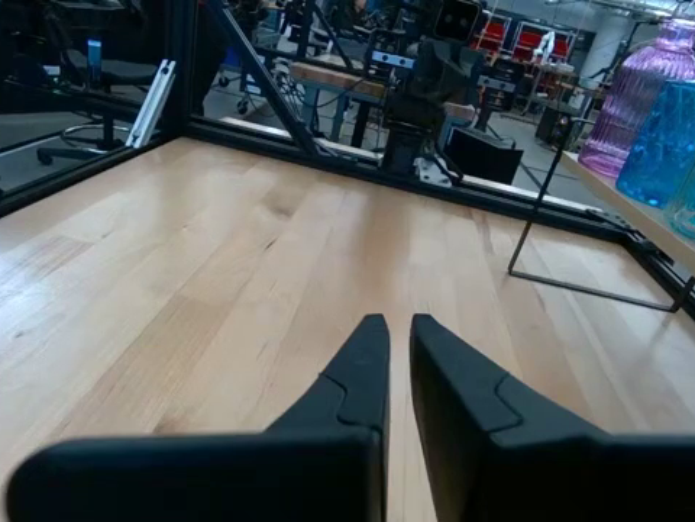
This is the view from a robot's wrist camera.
**Determine the additional camera distance of the point at (614,364) over the point at (251,408).**
5.2 in

**I'd like the distance from the camera to the point at (620,197).**
13.8 in

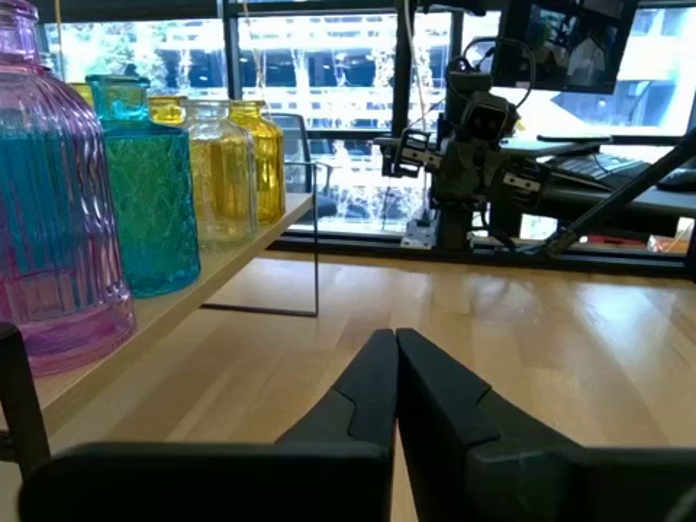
**Determine the additional camera distance of the point at (367,80) over the point at (434,139).**
46.2 in

**I'd like the distance from the camera to the point at (583,313).**
22.2 in

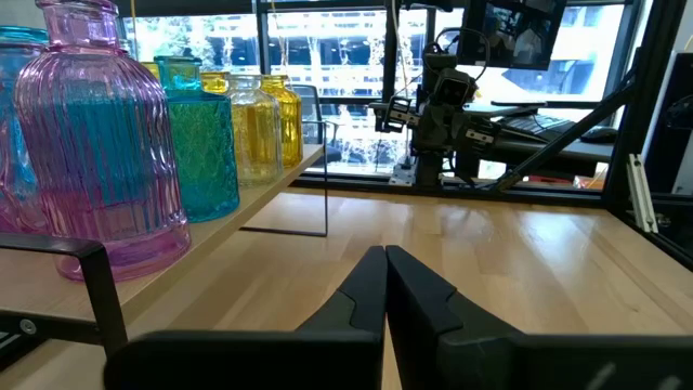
**Determine the additional camera distance of the point at (196,40) over the point at (154,161).**
60.5 in

**I'd like the distance from the camera to the point at (617,278).**
17.4 in

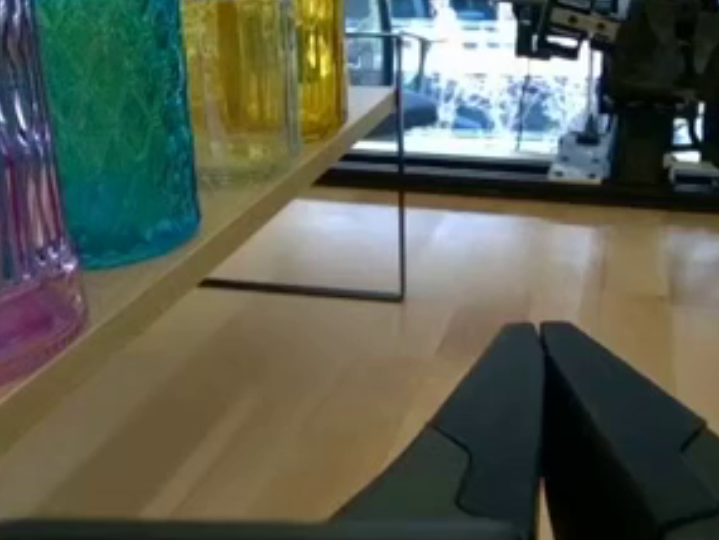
**Determine the additional camera distance of the point at (69,31) over the point at (452,495).**
7.9 in

**I'd like the distance from the camera to the point at (578,276).**
22.9 in

